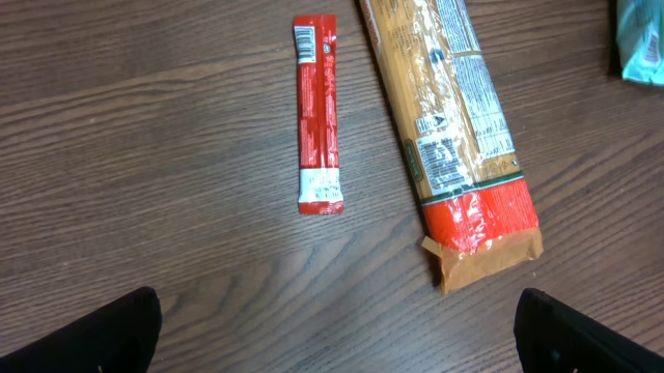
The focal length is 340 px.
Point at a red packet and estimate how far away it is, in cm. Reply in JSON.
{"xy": [322, 198], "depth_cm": 25.0}
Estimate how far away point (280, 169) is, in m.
0.255
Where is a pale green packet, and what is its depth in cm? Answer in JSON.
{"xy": [639, 34], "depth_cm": 29.6}
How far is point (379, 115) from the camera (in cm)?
27.2
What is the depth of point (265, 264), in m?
0.245
